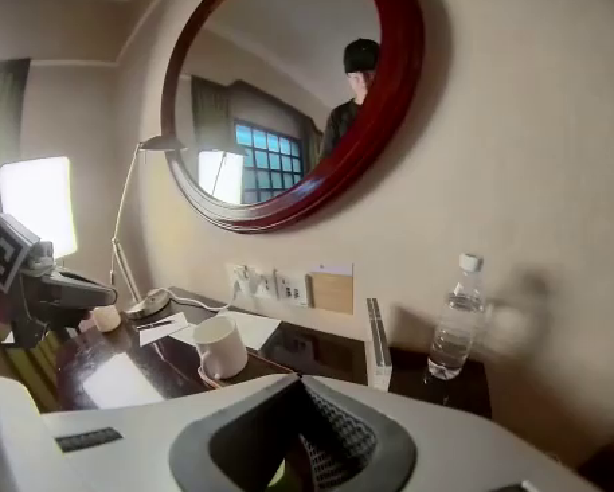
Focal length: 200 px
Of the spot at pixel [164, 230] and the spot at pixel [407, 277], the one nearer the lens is the spot at pixel [407, 277].
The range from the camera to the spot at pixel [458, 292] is two hundred fifty millimetres.
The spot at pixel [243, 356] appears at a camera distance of three hundred thirty-one millimetres.
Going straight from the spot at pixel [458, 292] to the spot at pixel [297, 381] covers two hundred seventy-six millimetres.
